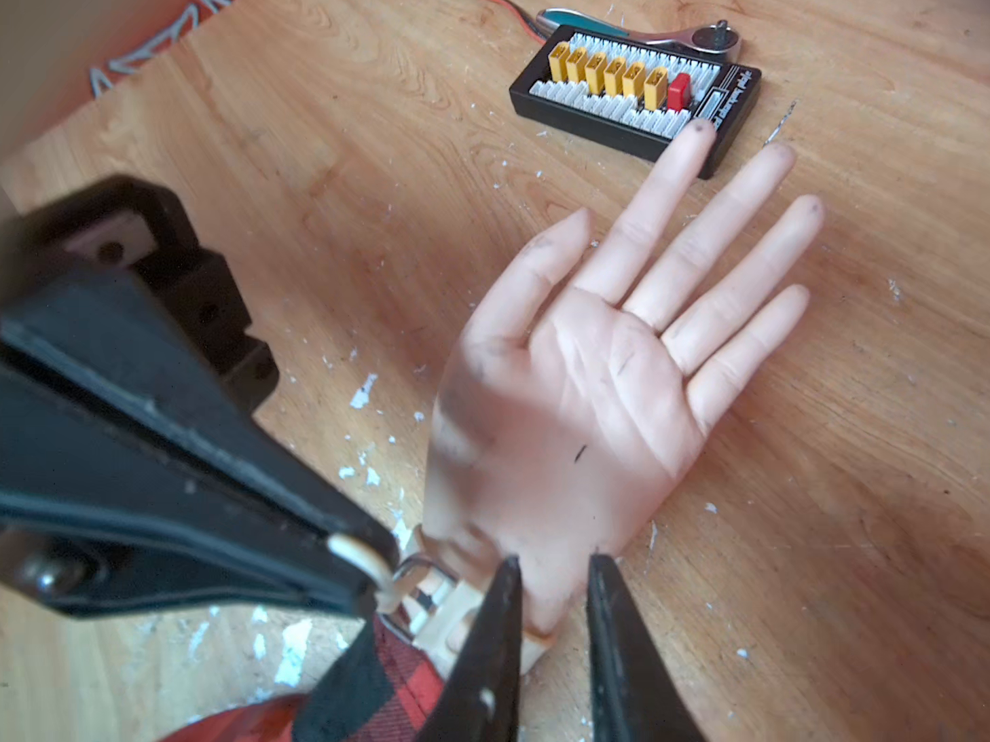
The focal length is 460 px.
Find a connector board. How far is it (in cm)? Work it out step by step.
Position in the image: (592, 87)
Edges: (614, 148), (648, 46)
Size in the image = sqrt((648 - 614)**2 + (148 - 46)**2) = 108 px
Real size ~ 6.9 cm
Depth = focal length * real size / size in the image = 460 * 6.9 / 108 = 29.4 cm
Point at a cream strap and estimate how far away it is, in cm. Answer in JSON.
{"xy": [447, 596], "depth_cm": 13.6}
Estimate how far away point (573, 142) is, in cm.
29.9
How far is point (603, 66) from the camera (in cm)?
28.6
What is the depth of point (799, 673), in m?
0.163
